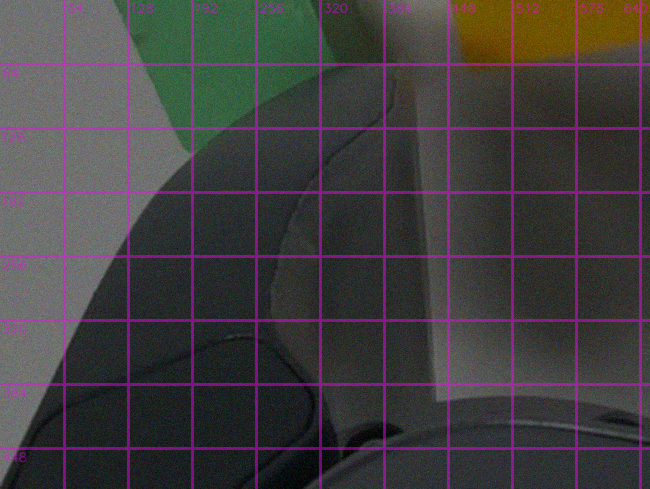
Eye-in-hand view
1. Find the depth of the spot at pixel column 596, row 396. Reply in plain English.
The estimated depth of the spot at pixel column 596, row 396 from the camera is 25.3 cm.
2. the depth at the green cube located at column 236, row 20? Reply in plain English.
The green cube located at column 236, row 20 has a depth from the camera of 16.8 cm.
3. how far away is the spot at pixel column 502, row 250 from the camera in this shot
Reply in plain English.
In this image, the depth of the spot at pixel column 502, row 250 is roughly 23.3 cm.
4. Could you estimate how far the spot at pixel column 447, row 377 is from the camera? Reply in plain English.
From the viewpoint of this photo, the spot at pixel column 447, row 377 is 25.7 cm away.
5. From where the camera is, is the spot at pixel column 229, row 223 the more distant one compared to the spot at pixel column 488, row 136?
no
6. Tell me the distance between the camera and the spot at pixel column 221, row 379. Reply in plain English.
Relative to the camera, the spot at pixel column 221, row 379 sits at a depth of 7.5 cm.
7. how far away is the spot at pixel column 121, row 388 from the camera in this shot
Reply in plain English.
Looking through the camera, the spot at pixel column 121, row 388 is about 7.6 cm away.
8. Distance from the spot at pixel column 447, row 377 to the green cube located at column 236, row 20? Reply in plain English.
The vector from the green cube located at column 236, row 20 to the spot at pixel column 447, row 377 has a length of 13.6 cm.
